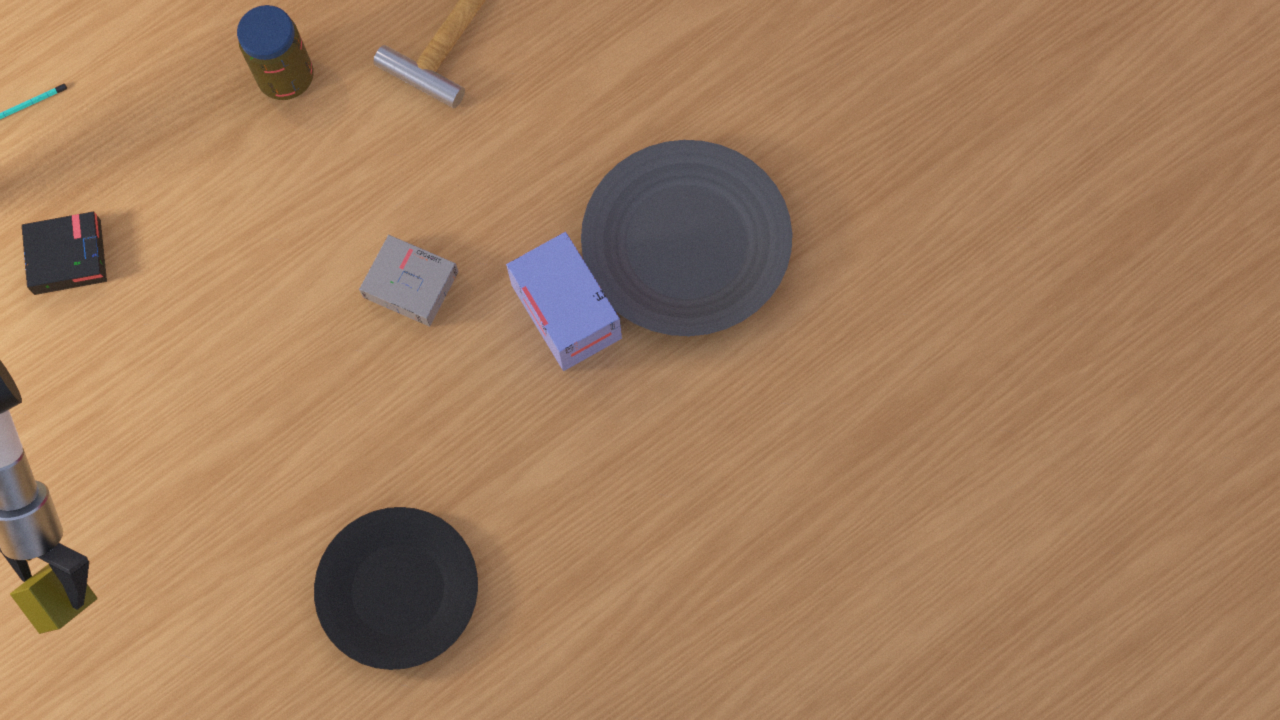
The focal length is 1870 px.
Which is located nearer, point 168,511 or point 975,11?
point 168,511

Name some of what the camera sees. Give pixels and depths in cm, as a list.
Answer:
- hammer (432, 57): 217.3 cm

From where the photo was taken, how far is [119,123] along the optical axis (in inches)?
86.04

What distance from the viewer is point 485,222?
2.133 m

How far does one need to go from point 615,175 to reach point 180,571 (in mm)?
649

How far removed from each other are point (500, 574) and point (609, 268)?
0.364 metres

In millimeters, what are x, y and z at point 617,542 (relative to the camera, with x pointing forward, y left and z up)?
(2013, 24, -196)

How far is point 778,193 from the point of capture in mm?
2110

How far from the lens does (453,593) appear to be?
1.991m

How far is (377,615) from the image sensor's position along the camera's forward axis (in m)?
1.991

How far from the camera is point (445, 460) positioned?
204.7cm

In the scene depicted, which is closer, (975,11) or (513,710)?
(513,710)

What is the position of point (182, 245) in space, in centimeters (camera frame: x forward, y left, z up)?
(213.5, 52.2, 13.1)

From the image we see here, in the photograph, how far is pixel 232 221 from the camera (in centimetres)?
214.3

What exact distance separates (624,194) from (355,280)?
0.320 m

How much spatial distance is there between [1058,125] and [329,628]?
0.995 m

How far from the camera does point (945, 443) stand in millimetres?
2037
